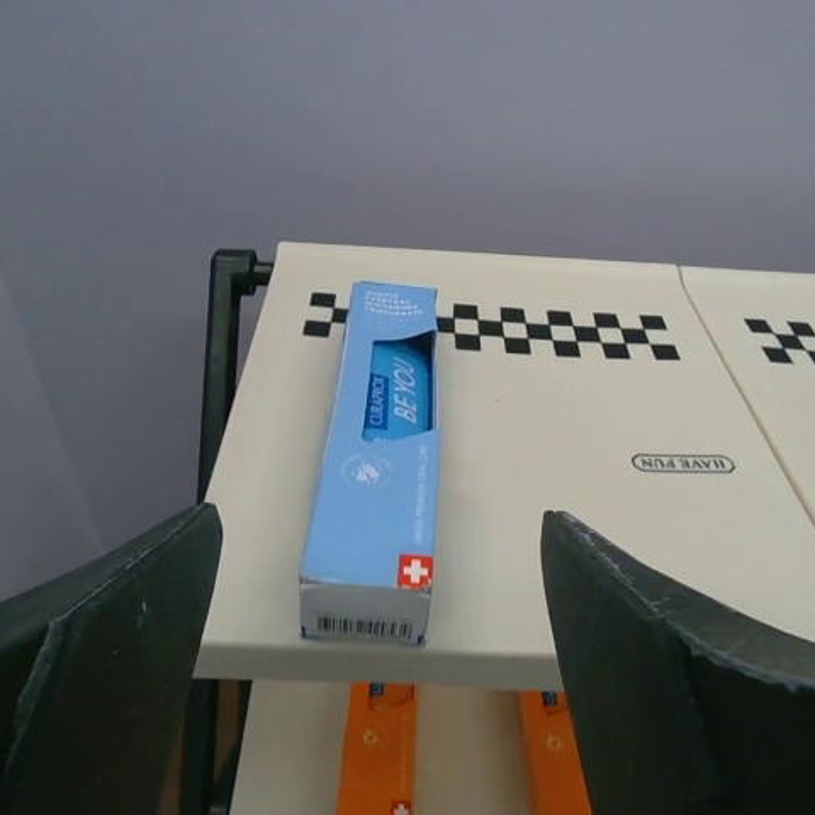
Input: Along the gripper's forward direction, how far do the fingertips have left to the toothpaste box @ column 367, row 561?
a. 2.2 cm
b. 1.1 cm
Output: b.
